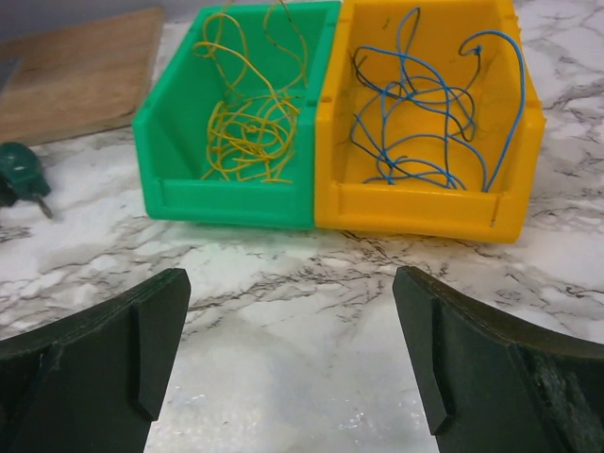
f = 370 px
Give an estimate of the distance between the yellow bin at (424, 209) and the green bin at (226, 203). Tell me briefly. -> The distance is about 12.5cm.
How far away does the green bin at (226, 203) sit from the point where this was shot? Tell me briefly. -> Estimated at 24.6cm.
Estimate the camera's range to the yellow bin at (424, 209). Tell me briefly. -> Roughly 21.7cm.
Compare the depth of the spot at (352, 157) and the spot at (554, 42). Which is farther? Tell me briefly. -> Looks like the spot at (554, 42).
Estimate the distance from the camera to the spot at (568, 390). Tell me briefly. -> Close to 5.2cm.
